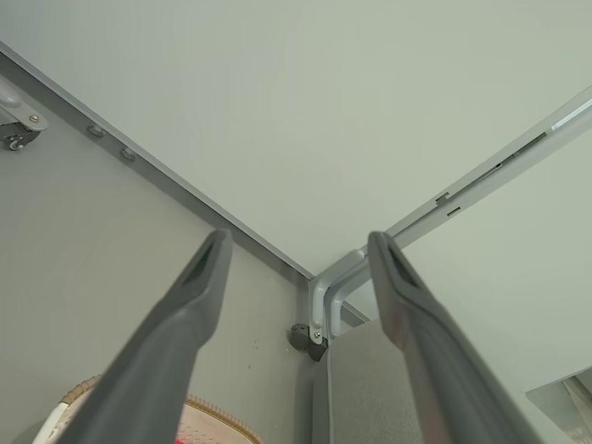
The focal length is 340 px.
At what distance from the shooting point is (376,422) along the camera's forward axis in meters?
0.56

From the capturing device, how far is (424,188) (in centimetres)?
81.0

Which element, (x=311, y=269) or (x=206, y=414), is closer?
(x=206, y=414)

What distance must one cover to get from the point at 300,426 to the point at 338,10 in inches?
32.37

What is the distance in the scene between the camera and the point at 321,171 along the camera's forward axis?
2.584ft

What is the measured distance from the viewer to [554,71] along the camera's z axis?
2.141 ft

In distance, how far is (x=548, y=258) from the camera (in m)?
0.92

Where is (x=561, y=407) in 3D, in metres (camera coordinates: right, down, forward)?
(2.363, 1.650, 2.971)

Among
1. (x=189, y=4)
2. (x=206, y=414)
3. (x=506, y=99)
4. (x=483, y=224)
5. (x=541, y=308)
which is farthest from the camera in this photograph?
(x=541, y=308)

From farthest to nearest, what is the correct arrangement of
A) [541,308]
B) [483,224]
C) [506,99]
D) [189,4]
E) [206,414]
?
[541,308] > [483,224] > [506,99] > [189,4] > [206,414]

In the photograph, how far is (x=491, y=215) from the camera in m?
0.84

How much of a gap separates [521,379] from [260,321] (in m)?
1.07

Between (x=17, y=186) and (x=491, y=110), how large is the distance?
2.997ft

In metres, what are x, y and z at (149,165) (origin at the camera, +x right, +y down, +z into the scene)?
(-0.373, -0.145, 0.870)

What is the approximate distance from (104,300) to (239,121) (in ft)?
1.42

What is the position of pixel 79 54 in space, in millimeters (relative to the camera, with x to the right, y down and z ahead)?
(-421, -326, 648)

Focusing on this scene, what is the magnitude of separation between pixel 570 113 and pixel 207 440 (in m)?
0.90

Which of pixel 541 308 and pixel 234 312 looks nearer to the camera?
pixel 234 312

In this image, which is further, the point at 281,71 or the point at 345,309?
the point at 345,309

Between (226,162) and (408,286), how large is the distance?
735 millimetres

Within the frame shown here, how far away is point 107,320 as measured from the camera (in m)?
0.57

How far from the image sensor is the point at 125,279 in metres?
0.64

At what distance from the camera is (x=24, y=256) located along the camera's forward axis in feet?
1.74
